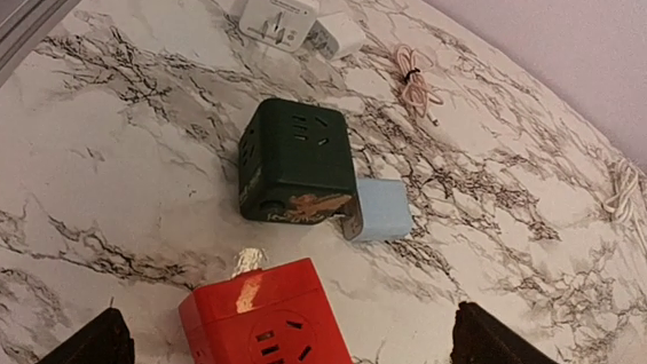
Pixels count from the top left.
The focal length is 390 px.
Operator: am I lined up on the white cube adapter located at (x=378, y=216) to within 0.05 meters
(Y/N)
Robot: N
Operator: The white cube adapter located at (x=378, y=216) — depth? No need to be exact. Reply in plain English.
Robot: About 0.25 meters.
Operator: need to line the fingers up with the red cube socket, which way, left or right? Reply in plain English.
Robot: Pretty sure it's left.
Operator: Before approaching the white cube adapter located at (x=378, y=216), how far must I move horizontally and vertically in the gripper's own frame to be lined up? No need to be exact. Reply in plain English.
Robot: The gripper should go 0.06 meters to the right and 0.07 meters down.
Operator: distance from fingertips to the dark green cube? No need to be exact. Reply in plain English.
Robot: Looks like 0.12 meters.
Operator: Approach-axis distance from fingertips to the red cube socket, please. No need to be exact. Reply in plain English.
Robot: 0.04 meters or so.
